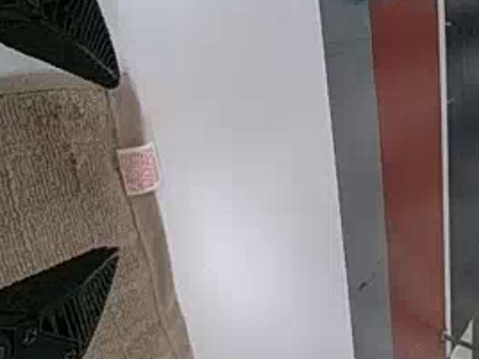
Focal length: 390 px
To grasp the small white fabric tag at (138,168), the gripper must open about 1.9 cm.
